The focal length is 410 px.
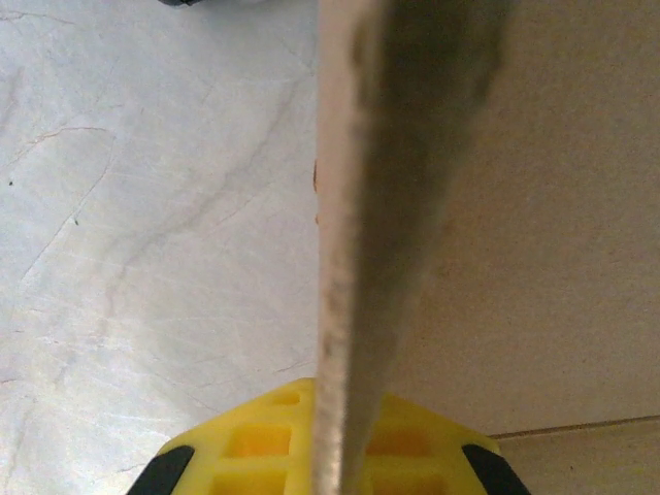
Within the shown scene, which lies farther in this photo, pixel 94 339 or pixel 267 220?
pixel 94 339

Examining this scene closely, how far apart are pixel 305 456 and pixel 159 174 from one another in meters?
0.201

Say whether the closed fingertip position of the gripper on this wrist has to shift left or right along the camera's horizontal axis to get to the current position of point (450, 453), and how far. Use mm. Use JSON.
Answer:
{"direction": "right", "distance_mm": 18}

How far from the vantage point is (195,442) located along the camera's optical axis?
2.50 inches

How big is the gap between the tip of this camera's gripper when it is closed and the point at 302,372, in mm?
162

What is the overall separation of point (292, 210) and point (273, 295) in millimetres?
52

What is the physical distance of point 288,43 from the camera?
0.197 meters

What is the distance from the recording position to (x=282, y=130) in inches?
8.24

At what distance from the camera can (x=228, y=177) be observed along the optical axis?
22.1 centimetres

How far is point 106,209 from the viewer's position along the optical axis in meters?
0.236

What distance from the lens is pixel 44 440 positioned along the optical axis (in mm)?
296

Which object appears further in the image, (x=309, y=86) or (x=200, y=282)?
(x=200, y=282)

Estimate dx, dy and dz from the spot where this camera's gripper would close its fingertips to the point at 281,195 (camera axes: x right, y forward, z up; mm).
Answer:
(-24, 126, 64)

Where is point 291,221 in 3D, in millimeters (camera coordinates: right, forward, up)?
(-18, 222, 15)

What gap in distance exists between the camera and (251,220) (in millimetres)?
226

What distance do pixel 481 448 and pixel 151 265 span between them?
222 mm

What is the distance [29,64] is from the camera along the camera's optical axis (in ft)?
0.716

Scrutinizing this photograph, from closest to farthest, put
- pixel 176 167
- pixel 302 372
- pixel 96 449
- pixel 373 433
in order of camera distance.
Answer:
pixel 373 433 < pixel 176 167 < pixel 302 372 < pixel 96 449

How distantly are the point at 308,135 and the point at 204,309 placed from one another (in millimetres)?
121

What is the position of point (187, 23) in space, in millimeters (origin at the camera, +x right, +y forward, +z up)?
(-69, 201, 113)

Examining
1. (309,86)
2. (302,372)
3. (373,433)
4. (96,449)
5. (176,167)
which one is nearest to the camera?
(373,433)

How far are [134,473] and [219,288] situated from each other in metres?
0.169

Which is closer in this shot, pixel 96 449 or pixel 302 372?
pixel 302 372

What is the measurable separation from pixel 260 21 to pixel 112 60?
0.083 meters

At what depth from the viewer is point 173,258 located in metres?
0.239

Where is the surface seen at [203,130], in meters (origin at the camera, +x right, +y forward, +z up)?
(-0.064, 0.215, 0.063)

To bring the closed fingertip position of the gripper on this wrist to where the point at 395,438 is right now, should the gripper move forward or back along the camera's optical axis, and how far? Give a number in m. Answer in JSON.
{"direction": "back", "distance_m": 0.021}
